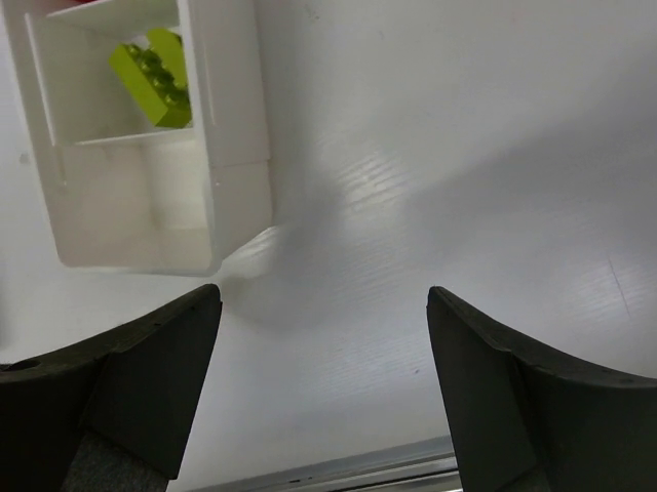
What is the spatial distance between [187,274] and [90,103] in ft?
0.554

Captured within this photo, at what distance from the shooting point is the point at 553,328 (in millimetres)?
280

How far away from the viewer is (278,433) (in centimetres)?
37.6

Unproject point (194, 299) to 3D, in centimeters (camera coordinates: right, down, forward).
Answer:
(-4.5, 1.8, 12.7)

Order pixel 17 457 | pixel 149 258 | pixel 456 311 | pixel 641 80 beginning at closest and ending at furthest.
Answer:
pixel 17 457, pixel 456 311, pixel 641 80, pixel 149 258

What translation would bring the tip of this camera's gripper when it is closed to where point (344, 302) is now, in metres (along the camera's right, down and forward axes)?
(0.011, 0.029, 0.176)

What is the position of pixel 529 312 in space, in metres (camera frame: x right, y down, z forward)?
(0.135, 0.049, 0.282)

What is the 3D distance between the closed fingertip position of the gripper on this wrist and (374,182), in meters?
0.163

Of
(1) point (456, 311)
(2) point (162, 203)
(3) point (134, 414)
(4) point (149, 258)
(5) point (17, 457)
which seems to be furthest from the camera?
(2) point (162, 203)

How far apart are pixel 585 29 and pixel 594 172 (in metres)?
0.085

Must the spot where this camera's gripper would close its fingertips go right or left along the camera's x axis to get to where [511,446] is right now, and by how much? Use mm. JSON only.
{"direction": "right", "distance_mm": 39}

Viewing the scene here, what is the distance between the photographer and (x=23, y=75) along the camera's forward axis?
0.860 feet

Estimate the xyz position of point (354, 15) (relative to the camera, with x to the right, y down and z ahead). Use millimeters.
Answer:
(12, -156, 274)

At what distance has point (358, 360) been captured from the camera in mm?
332

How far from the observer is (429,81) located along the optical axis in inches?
10.59

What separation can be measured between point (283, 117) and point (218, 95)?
2.81 inches

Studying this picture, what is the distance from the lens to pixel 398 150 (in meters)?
0.285

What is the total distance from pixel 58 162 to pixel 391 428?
0.329 m

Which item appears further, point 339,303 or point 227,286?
point 227,286

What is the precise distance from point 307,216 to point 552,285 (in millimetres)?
183

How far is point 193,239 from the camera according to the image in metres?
0.323

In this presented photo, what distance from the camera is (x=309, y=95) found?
29.6 centimetres

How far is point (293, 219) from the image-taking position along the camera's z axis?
1.057 feet

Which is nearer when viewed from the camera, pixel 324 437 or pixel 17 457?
pixel 17 457

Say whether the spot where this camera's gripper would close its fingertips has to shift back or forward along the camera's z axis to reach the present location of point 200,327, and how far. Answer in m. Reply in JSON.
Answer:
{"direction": "back", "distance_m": 0.019}

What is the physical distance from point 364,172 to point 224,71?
11.6 cm

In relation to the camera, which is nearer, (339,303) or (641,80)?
(641,80)
